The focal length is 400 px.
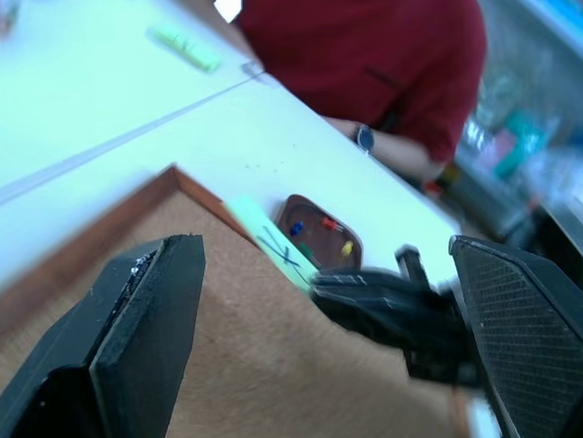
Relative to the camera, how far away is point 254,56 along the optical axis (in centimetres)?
71.2

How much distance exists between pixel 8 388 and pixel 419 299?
0.158 meters

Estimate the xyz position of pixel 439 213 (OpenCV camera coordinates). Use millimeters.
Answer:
(283, -11, 750)

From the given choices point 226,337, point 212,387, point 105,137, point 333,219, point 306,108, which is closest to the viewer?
point 212,387

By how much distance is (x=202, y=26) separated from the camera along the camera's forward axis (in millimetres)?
609

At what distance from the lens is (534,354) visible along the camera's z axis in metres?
0.071

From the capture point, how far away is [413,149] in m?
0.812

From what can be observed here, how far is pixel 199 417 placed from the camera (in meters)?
0.183

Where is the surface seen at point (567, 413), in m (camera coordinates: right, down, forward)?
(0.044, 0.031, 0.063)

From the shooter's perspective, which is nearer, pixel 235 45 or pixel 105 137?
pixel 105 137

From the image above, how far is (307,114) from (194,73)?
228 mm

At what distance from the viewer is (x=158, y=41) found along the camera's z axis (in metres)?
0.466

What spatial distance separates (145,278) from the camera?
0.070 m

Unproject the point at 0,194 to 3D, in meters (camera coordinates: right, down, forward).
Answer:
(-0.155, -0.013, 0.203)

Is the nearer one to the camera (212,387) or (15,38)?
(212,387)

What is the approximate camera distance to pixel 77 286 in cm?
18.9

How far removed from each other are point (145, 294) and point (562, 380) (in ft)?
0.232

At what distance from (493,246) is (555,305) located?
2.4 cm

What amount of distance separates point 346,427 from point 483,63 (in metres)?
0.735

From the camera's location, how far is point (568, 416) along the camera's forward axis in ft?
0.205

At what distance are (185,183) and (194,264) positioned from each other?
0.667 feet

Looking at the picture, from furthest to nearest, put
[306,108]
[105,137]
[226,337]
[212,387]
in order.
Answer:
[306,108] → [105,137] → [226,337] → [212,387]

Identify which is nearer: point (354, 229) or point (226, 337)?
point (226, 337)
